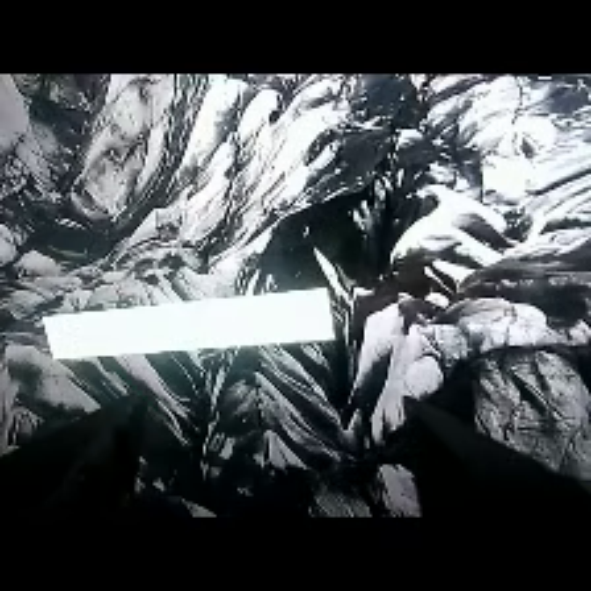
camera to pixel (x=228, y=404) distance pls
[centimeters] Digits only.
35.8

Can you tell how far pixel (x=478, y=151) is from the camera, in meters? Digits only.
0.283

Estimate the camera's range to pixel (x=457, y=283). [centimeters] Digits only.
30.0

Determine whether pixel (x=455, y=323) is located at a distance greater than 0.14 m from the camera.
Yes

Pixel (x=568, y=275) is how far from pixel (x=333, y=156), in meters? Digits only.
0.125

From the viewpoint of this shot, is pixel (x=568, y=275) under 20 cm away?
No

